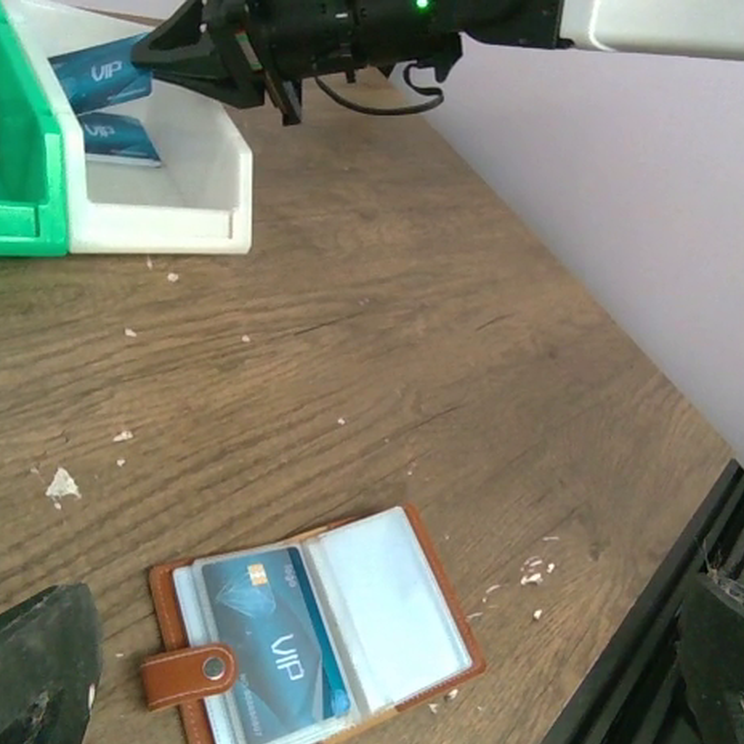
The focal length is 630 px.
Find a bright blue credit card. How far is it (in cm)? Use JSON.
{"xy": [289, 688], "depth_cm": 29.2}
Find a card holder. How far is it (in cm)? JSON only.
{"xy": [388, 616], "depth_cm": 33.2}
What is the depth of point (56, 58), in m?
0.419
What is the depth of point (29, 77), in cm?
36.0
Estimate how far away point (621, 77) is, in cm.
70.5
